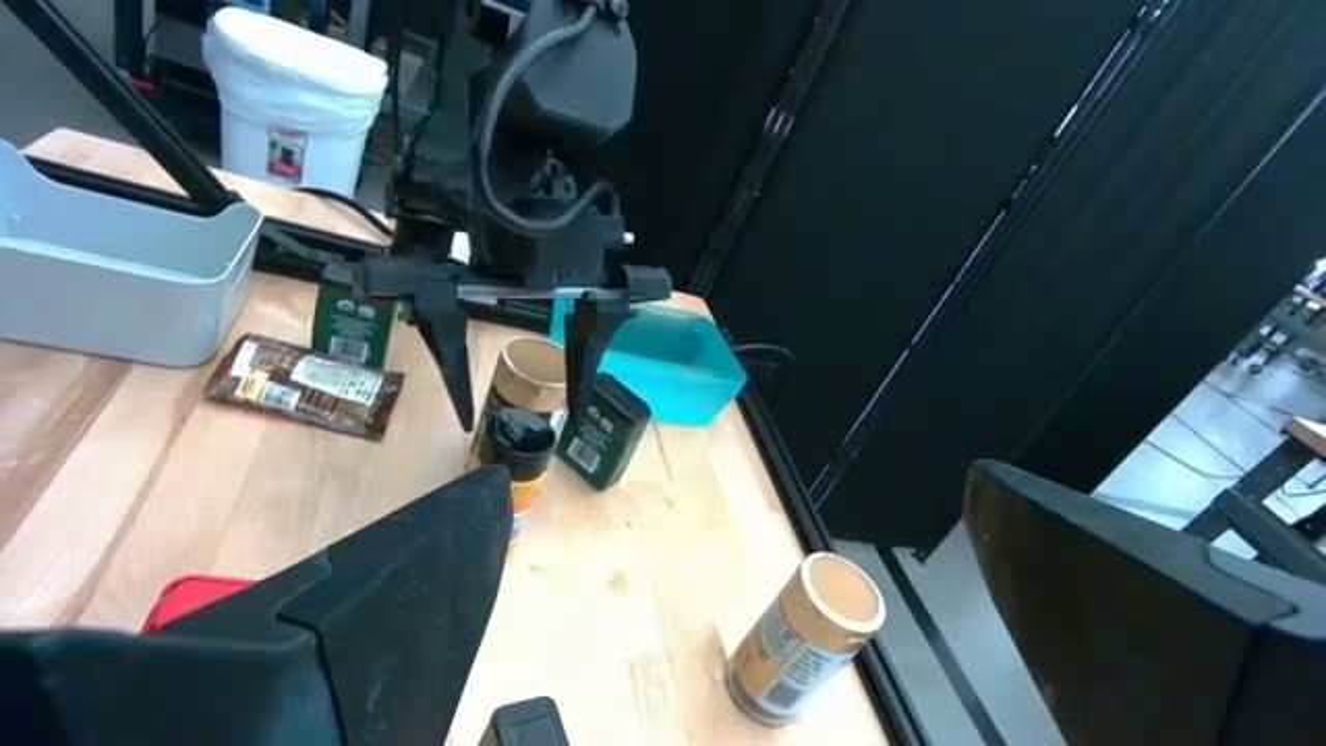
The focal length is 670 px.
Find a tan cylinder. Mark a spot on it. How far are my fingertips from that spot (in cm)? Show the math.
Where the fingertips would meet: pixel (732, 489), depth ≈ 10.9 cm
Tan cylinder: pixel (817, 624), depth ≈ 39.1 cm
Ahead = object depth - fingertip depth = 39.1 - 10.9 = 28.2 cm
Right of the fingertips ≈ 7.7 cm
Down from the fingertips ≈ 12.7 cm
Total distance = sqrt(ahead^2 + right^2 + down^2) = sqrt(28.2^2 + 7.7^2 + 12.7^2) = 31.9 cm
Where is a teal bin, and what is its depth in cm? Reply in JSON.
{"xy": [655, 371], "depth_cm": 63.3}
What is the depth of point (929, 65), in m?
1.23
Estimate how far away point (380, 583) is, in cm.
6.8
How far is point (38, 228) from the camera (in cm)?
52.2
